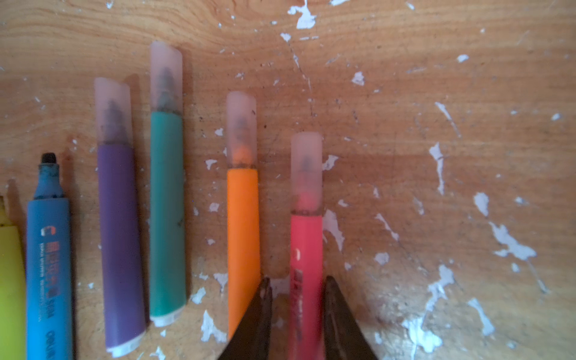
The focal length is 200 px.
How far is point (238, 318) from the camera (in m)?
0.092
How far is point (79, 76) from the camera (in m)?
0.130
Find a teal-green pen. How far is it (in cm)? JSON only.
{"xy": [166, 150], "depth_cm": 10.4}
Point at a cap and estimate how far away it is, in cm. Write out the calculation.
Location: (111, 91)
Edges: (111, 79), (114, 143)
Apparent span = sqrt((114 - 111)**2 + (143 - 79)**2) = 64 px
True span ~ 3.3 cm
Distance from the camera = focal length * true span / apparent span = 200 * 3.3 / 64 = 10.3 cm
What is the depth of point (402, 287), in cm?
9.5
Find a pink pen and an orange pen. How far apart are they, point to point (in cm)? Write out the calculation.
Pink pen: pixel (304, 345), depth ~ 8.6 cm
Orange pen: pixel (243, 219), depth ~ 9.6 cm
Offset across the image ~ 5.6 cm
Depth offset = 9.6 - 8.6 = 1.0 cm
Distance = sqrt(offset across the image**2 + depth offset**2) = sqrt(5.6**2 + 1.0**2) = 5.7 cm
